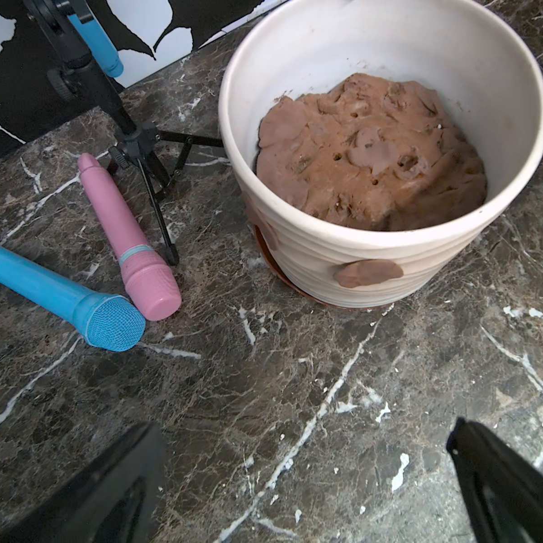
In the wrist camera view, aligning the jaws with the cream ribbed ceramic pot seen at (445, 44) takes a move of 10.7 centimeters right and 12.3 centimeters up.
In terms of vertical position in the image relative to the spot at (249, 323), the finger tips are further down.
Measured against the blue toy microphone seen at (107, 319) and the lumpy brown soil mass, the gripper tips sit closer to the lumpy brown soil mass.
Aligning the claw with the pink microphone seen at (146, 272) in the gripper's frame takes 15.5 centimeters left and 5.3 centimeters down.
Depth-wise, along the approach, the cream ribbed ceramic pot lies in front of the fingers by 21.7 centimeters.
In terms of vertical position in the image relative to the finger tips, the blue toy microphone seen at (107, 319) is further up.
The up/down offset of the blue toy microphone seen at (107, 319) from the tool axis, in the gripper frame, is 8.4 centimeters down.
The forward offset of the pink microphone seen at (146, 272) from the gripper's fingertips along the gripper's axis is 19.8 centimeters.
